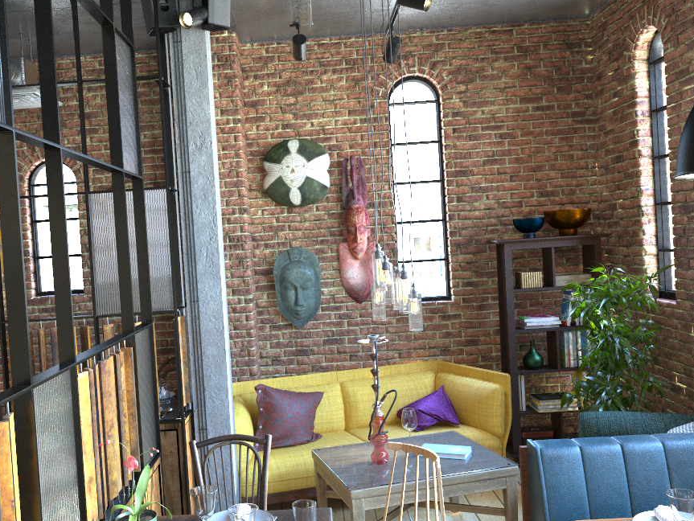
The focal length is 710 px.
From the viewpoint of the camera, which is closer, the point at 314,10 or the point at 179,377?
the point at 179,377

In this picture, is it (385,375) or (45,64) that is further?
(385,375)

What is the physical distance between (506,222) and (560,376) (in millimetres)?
1270

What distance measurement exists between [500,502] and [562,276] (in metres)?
1.70

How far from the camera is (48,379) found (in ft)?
6.16

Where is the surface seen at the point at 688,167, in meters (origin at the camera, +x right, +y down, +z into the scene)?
(0.87, -0.24, 1.91)

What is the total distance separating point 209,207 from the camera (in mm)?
3975

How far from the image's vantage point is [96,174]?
542 centimetres

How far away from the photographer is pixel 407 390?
5.31m

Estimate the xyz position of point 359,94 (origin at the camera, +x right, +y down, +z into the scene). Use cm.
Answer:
(9, -129, 551)

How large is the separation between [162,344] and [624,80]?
3.87m

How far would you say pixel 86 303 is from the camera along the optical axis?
5.45m

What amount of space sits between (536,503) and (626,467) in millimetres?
396

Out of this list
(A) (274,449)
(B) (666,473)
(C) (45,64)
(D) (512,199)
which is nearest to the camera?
(C) (45,64)

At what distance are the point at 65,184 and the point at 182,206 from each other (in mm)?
2065

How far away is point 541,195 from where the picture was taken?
5.60 m

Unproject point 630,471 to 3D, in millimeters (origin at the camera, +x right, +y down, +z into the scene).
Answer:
(1168, 874, 3050)

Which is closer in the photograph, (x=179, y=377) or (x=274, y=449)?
(x=179, y=377)

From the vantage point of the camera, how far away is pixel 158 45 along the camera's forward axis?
12.1 feet

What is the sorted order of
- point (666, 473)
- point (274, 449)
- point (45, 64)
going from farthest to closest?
point (274, 449) → point (666, 473) → point (45, 64)

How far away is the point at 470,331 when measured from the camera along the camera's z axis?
561 cm

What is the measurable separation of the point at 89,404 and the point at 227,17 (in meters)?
2.43

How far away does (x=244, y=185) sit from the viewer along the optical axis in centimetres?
514
